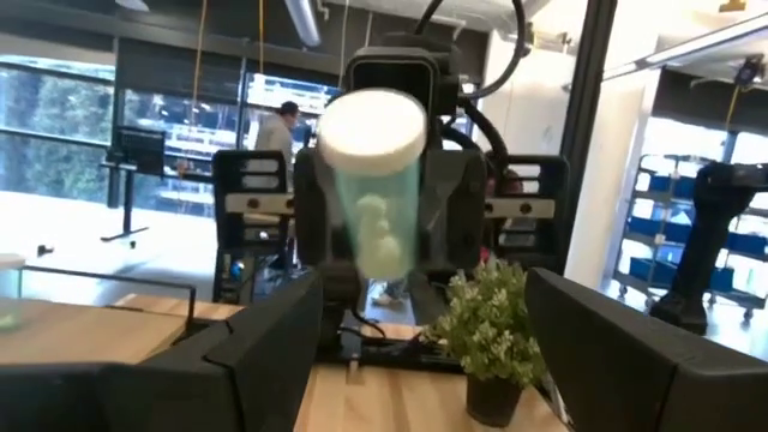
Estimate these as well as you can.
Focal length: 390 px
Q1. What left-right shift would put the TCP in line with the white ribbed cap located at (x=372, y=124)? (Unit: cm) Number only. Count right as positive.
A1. -1.4

